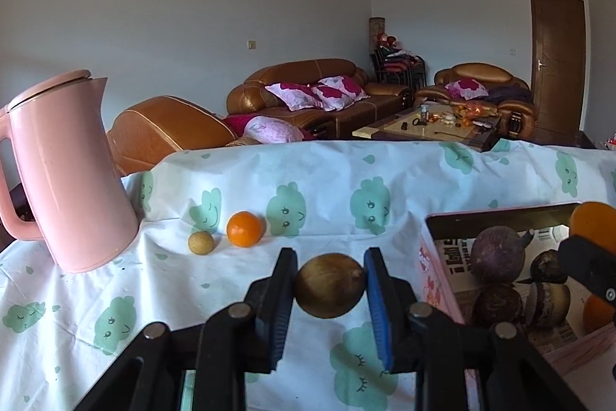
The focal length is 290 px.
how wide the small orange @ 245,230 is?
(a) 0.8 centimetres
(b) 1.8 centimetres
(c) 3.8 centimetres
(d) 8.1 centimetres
c
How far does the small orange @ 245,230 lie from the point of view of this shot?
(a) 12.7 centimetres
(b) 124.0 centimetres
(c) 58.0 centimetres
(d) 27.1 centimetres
d
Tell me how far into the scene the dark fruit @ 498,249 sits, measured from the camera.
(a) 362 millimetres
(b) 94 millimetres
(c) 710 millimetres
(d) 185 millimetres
d
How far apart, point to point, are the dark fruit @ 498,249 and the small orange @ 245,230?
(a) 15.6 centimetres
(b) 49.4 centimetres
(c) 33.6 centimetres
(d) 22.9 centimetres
d
